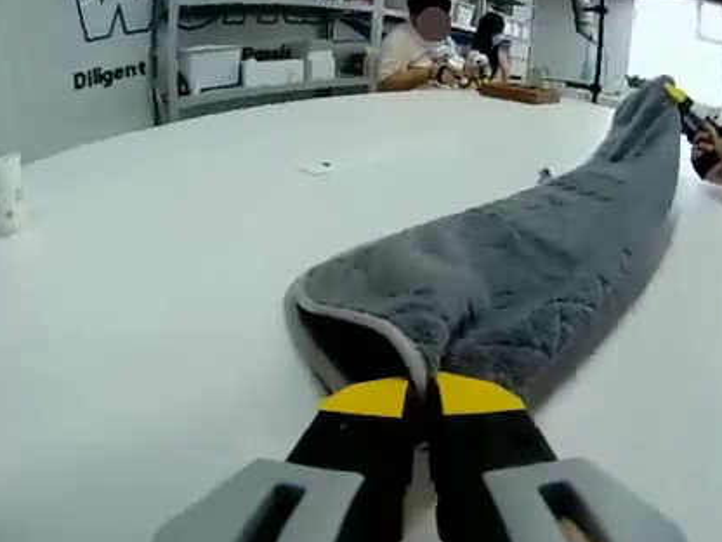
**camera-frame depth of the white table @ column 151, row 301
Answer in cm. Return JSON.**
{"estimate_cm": 22.2}

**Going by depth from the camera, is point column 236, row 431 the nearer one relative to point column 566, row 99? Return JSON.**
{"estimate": true}

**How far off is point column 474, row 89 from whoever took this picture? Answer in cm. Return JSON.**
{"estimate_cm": 152.5}

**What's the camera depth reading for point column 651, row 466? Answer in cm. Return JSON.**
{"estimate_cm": 10.8}

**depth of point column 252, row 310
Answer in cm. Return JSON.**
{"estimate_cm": 22.1}

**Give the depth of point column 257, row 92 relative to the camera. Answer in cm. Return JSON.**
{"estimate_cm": 203.9}

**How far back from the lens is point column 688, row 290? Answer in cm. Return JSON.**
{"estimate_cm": 20.8}

